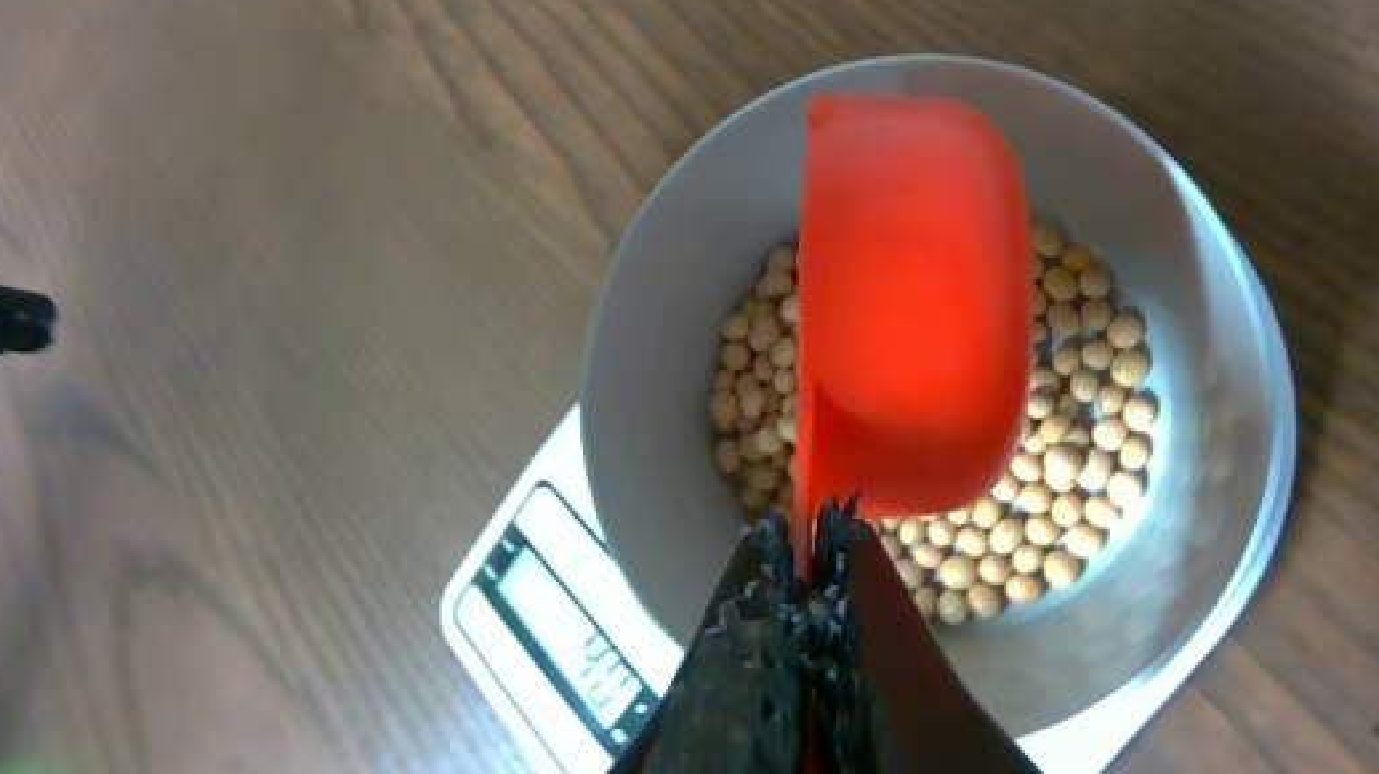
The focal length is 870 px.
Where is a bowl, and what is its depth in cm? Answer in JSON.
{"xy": [1095, 639], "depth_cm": 14.5}
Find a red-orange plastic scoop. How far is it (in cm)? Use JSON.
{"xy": [911, 246], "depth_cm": 10.8}
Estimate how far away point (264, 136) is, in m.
0.342
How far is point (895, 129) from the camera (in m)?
0.115
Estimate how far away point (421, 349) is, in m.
0.293
